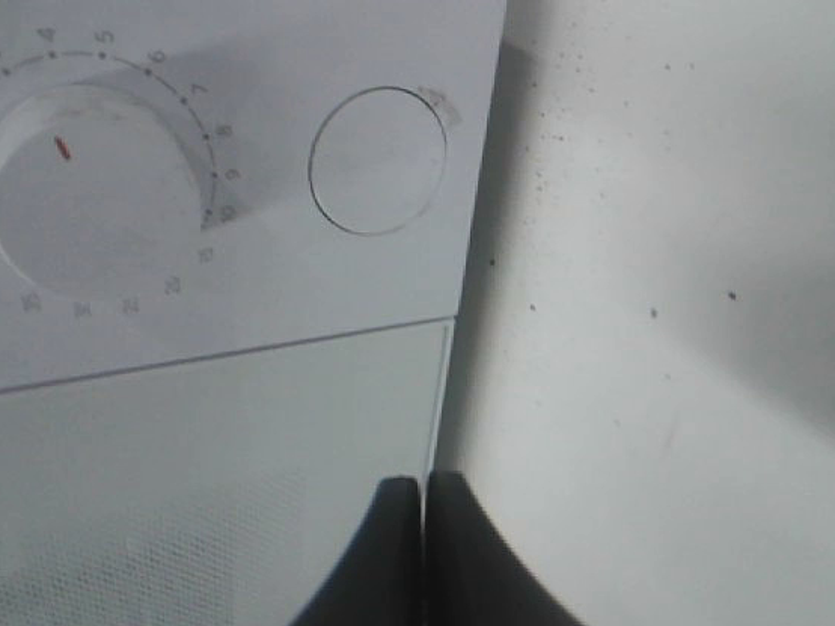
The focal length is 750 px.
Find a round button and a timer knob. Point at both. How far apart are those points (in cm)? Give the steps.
Round button: at (379, 160), depth: about 17.1 cm
Timer knob: at (97, 189), depth: about 13.4 cm
Gap in the image plane: about 5.0 cm
Depth gap = 17.1 - 13.4 = 3.7 cm
Total distance = sqrt(gap in the image plane^2 + depth gap^2) = sqrt(5.0^2 + 3.7^2) = 6.2 cm
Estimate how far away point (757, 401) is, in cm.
13.5
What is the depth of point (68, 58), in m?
0.135
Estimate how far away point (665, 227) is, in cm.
15.2
